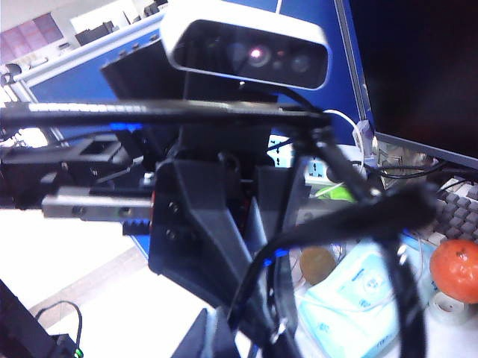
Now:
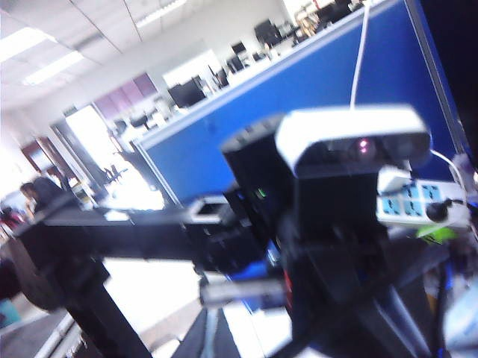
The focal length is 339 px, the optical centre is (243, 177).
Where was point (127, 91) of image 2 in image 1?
[26, 33]
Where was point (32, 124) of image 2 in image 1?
out of view
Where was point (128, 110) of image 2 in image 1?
[27, 56]
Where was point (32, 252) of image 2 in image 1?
moved
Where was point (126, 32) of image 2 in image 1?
out of view
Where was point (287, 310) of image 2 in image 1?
moved
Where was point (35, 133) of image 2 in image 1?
out of view
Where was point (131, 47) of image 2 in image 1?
out of view
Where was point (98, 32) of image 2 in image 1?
out of view
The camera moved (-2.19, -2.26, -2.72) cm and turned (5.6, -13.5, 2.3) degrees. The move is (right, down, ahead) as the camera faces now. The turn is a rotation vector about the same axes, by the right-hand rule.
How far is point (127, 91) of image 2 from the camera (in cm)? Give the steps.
Same point in image 1: (26, 33)
Lens distortion: small
With the camera's turn undone = (26, 33) rotated by (-5.6, 13.5, -2.3) degrees = (126, 90)
Parallax in x = 126 - 127 = -1 px, too small to triangulate
Estimated depth ~ 534.2 cm
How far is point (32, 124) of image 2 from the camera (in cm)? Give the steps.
Same point in image 1: out of view, so can't triangulate
Estimated depth ~ 545.7 cm
